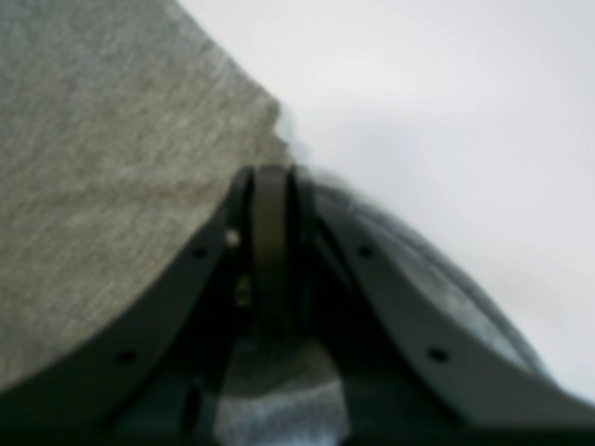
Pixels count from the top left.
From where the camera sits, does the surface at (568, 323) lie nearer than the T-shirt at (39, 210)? Yes.
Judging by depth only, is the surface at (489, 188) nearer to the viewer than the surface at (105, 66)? Yes.
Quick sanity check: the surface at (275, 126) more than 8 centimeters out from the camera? Yes.
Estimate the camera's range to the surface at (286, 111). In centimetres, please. 12.8 centimeters.
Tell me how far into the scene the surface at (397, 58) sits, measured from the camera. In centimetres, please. 12.2 centimeters.
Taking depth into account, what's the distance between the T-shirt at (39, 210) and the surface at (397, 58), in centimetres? 13.1 centimeters.
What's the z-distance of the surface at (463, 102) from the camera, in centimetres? 11.6 centimeters.
